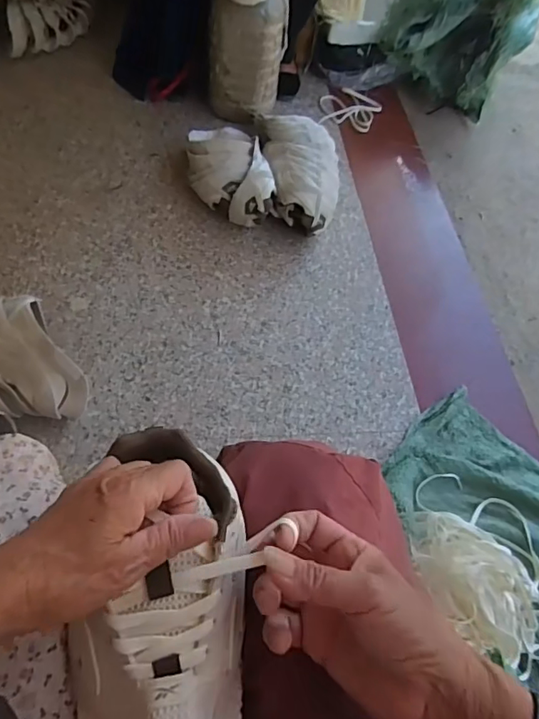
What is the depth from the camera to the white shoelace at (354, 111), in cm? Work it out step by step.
Edge pixels: (319, 98), (380, 112)
Actual size across the view ≈ 18.7 cm
Size in pixels = √((380 − 319)² + (112 − 98)²) = 63 px
Focal length ≈ 500 px
Distance = focal length × actual size ÷ size in pixels = 500 × 18.7 ÷ 63 = 148.4 cm
